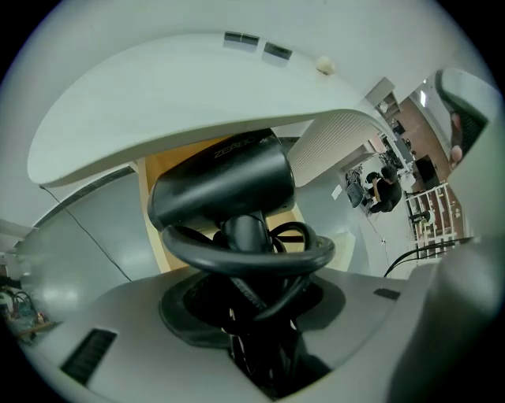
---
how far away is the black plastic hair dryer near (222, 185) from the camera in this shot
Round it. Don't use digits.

three inches

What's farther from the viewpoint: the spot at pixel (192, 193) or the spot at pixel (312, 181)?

the spot at pixel (312, 181)

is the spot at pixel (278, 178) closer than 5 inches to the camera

yes

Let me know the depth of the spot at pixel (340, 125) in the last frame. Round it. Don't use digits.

sixteen inches

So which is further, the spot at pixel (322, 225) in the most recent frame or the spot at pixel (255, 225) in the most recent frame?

the spot at pixel (322, 225) in the most recent frame

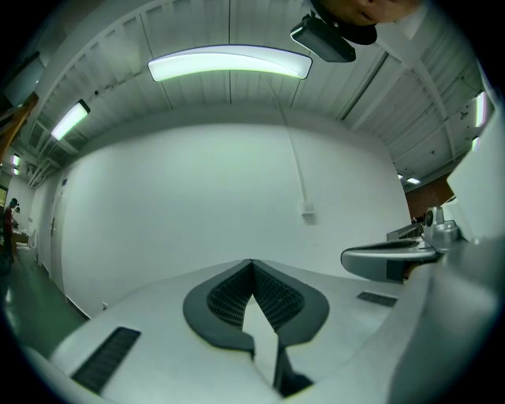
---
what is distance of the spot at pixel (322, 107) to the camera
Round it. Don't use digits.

forty-seven inches

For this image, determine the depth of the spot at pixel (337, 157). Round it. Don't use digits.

forty inches

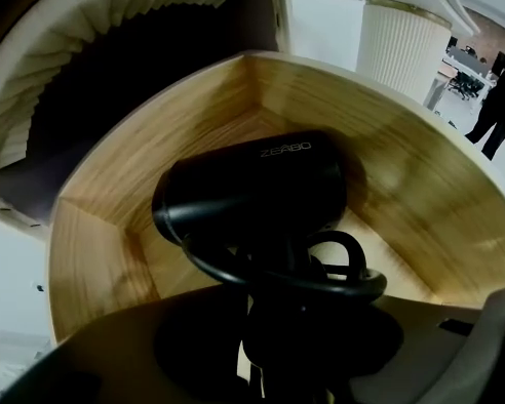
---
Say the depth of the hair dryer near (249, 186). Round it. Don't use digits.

four inches

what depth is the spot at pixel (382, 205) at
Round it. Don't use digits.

three inches

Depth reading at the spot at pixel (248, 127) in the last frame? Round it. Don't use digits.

six inches

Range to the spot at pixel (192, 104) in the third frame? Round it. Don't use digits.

four inches

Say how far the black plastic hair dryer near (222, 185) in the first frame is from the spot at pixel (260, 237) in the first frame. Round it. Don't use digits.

two inches

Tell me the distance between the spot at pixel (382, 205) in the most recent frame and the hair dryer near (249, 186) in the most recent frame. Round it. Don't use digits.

four inches

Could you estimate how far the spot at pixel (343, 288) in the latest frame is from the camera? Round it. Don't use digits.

two inches

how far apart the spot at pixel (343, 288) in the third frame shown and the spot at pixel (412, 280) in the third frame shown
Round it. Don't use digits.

four inches

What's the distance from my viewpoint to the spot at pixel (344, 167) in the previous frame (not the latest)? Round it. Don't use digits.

thirty-nine inches

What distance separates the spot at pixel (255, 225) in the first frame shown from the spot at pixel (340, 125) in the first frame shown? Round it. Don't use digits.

twenty-five inches

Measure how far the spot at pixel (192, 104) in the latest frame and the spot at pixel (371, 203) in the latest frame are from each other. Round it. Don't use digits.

six inches

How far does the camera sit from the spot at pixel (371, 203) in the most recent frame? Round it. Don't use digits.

four inches

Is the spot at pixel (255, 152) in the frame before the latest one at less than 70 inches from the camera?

yes

